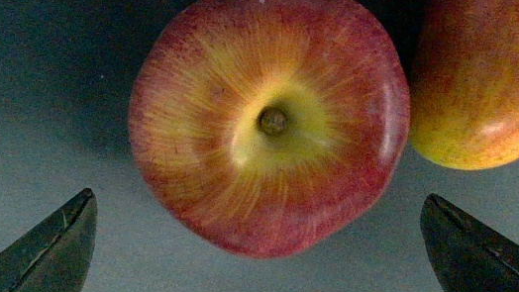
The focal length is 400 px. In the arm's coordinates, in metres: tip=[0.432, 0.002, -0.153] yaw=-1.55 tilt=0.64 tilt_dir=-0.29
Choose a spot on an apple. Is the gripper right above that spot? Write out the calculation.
Apple: pixel (269, 118)
Going straight down, the gripper lands at: (256, 205)
Error right in the image: about 0.001 m
Error up in the image: about 0.022 m
Image right, in the arm's axes = (cos(yaw), sin(yaw)) = (cos(-1.55), sin(-1.55)) = (0.021, -1.000)
Image up, in the arm's axes = (-sin(yaw), cos(yaw)) = (1.000, 0.021)
Move = error right * image right + error up * image up = 0.001 * (0.021, -1.000) + 0.022 * (1.000, 0.021) = (0.022, -0.001) m
Goal = tip + move = (0.432, 0.002) + (0.022, -0.001) = (0.454, 0.001) m
Length of the move = sqrt(0.022^2 + (-0.001)^2) = 0.022 m
Lined up (within 0.02 m)? 0.022 >= 0.02, so no
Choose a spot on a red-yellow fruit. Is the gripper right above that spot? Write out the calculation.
Red-yellow fruit: pixel (484, 44)
Going straight down, the gripper lands at: (256, 205)
Error right in the image: about 0.076 m
Error up in the image: about 0.048 m
Image right, in the arm's axes = (cos(yaw), sin(yaw)) = (cos(-1.55), sin(-1.55)) = (0.021, -1.000)
Image up, in the arm's axes = (-sin(yaw), cos(yaw)) = (1.000, 0.021)
Move = error right * image right + error up * image up = 0.076 * (0.021, -1.000) + 0.048 * (1.000, 0.021) = (0.050, -0.075) m
Goal = tip + move = (0.432, 0.002) + (0.050, -0.075) = (0.482, -0.073) m
Length of the move = sqrt(0.050^2 + (-0.075)^2) = 0.090 m
Lined up (within 0.02 m)? 0.090 >= 0.02, so no
